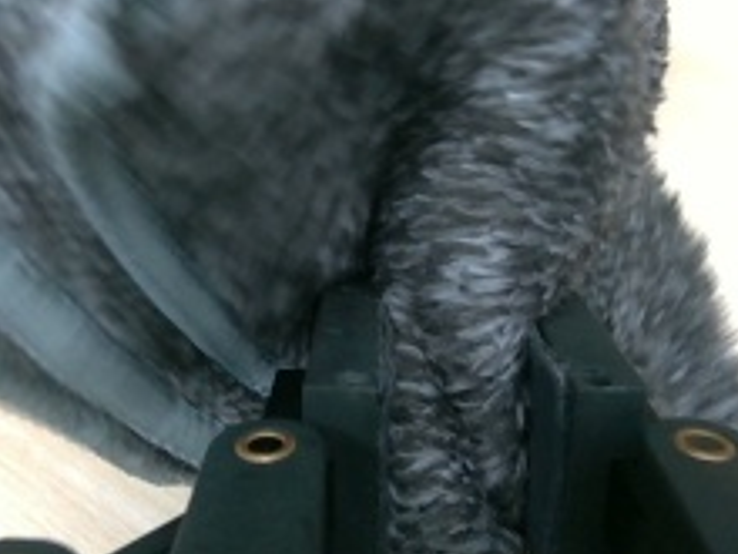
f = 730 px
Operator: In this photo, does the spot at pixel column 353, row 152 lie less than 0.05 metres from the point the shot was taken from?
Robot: Nope
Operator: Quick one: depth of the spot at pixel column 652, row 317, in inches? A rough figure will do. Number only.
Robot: 5
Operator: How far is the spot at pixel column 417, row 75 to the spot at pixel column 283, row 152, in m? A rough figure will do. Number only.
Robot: 0.02
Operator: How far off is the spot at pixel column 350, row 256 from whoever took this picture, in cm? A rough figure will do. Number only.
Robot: 10
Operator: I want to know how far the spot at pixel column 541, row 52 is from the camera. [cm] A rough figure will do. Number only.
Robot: 9
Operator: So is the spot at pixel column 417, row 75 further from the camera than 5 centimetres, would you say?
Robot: Yep
